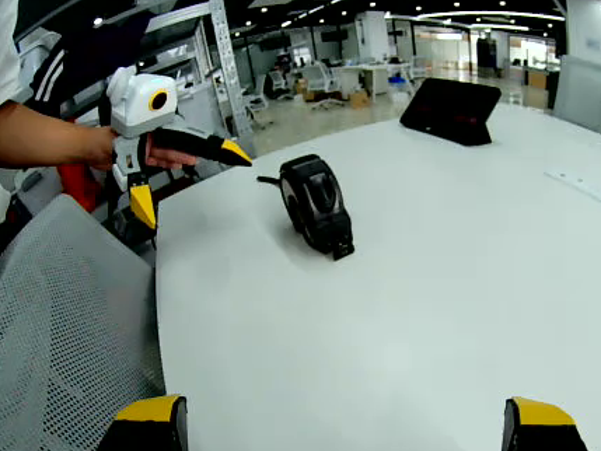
<question>For this image, determine the depth of the dark tablet near <453, 111>.</question>
<answer>Somewhere near 0.532 metres.</answer>
<question>Tell me how far into the scene the tape measure near <317, 205> sits, measured from the camera.</question>
<answer>It's 0.276 metres away.</answer>
<question>How much further away from here is the spot at <453, 16> than the spot at <353, 254>?</question>
<answer>By about 4.022 metres.</answer>
<question>Less than 3 metres from the camera: is that where the spot at <300, 51> is?</question>
<answer>no</answer>
<question>What depth does the camera see the spot at <168, 147> at?</question>
<answer>0.344 metres, roughly.</answer>
<question>Is the spot at <328, 55> more in the foreground than the spot at <467, 188>?</question>
<answer>no</answer>
<question>What depth does the camera see the spot at <314, 321> at?</question>
<answer>I'd estimate 0.228 metres.</answer>
